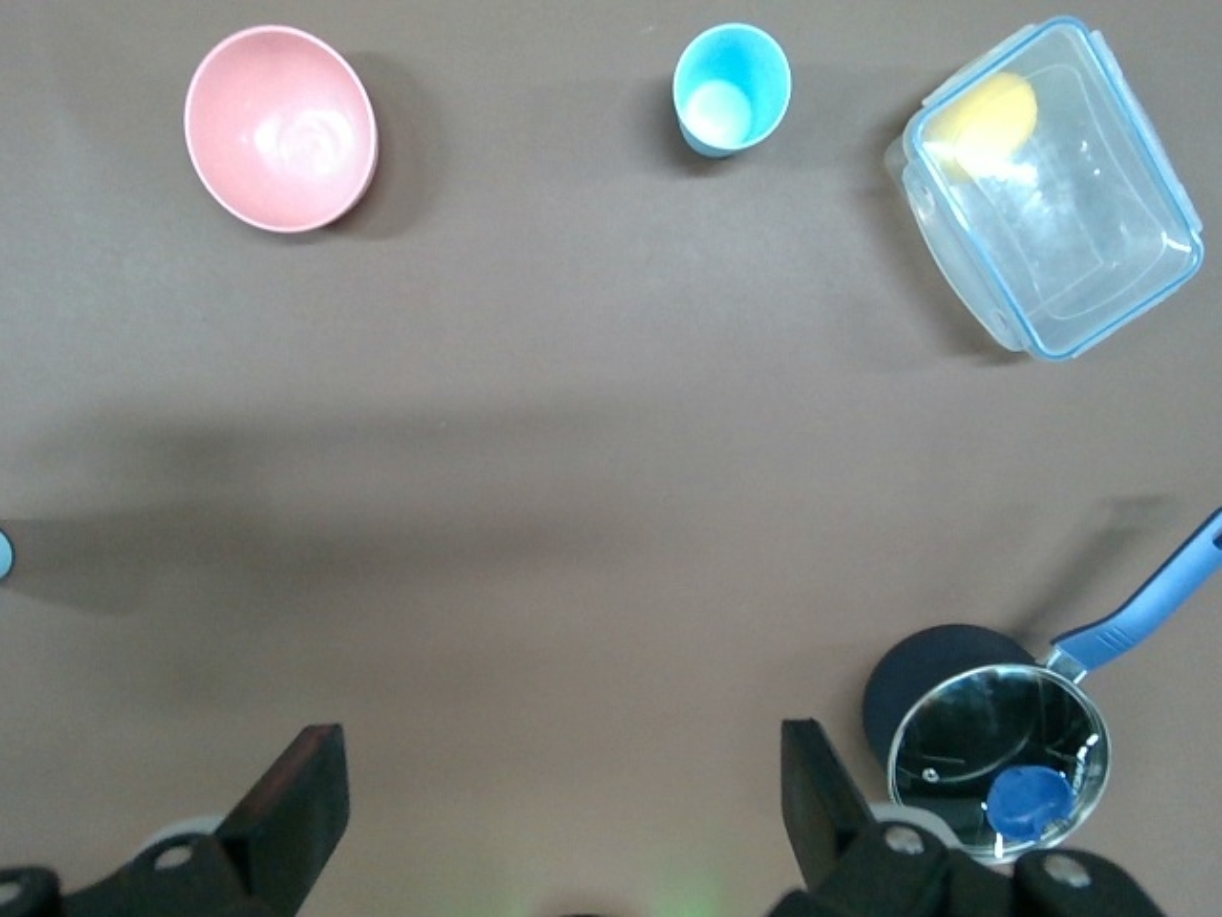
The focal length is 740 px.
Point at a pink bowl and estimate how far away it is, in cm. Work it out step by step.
Position in the image: (281, 132)
Endpoints: (191, 158), (367, 100)
Apparent size = √((367 − 191)² + (158 − 100)²) = 185 px
Actual size ≈ 13.2 cm
Distance from the camera = focal length × actual size ÷ apparent size = 740 × 13.2 ÷ 185 = 52.8 cm
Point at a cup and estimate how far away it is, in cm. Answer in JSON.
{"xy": [732, 75], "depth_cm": 53.8}
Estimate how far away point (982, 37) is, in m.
0.540
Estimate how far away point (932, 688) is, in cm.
55.5
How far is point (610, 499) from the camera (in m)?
0.619
